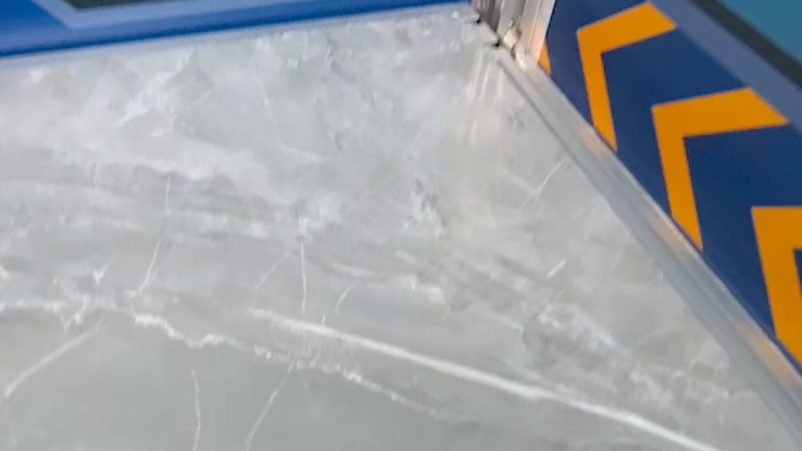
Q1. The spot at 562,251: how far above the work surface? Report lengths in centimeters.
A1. 0.0 centimetres

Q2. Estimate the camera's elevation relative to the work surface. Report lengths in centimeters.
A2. 25.5 centimetres

